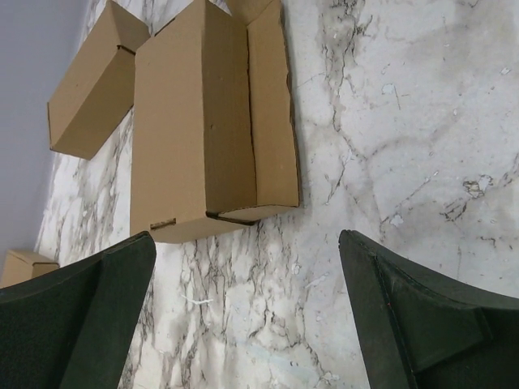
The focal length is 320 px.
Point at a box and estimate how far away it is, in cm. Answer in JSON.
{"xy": [92, 97], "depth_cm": 37.0}
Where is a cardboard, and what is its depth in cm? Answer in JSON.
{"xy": [24, 265], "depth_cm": 45.2}
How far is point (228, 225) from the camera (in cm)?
23.1
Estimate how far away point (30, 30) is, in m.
0.53
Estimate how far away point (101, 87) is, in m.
0.36
